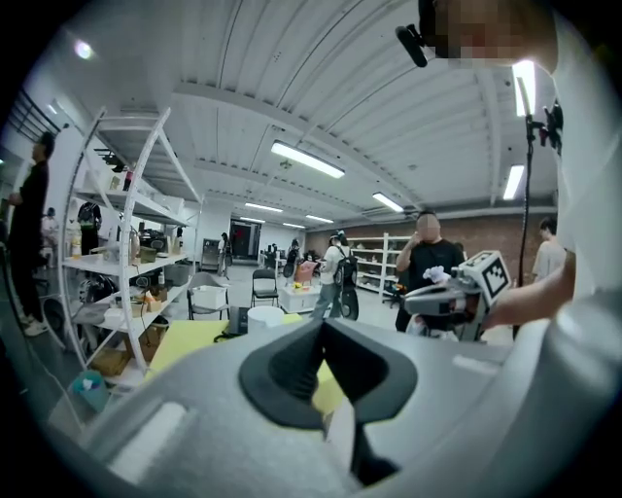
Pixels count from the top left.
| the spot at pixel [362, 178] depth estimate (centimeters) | 301.6 |
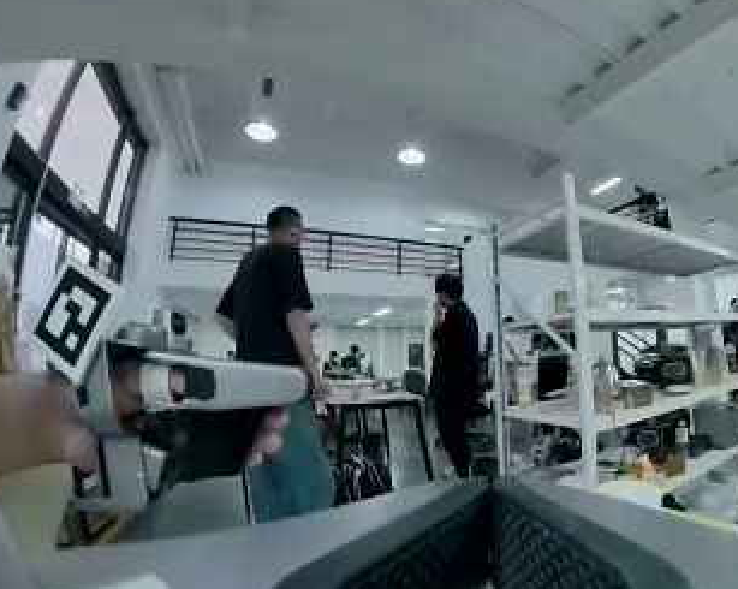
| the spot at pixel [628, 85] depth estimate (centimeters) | 148.1 |
